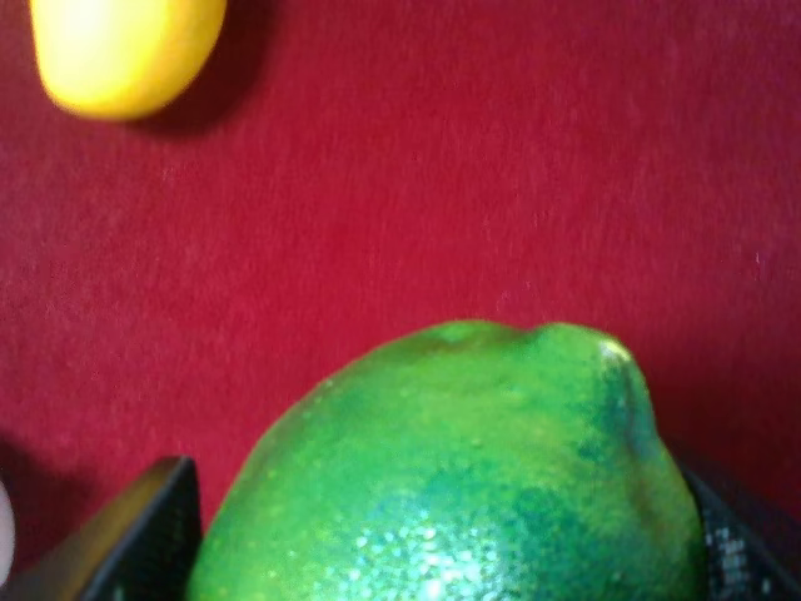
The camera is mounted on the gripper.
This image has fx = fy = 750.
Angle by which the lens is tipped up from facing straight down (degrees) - 11 degrees
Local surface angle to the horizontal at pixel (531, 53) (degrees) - 0 degrees
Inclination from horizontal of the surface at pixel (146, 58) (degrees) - 31 degrees
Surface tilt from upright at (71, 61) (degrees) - 72 degrees
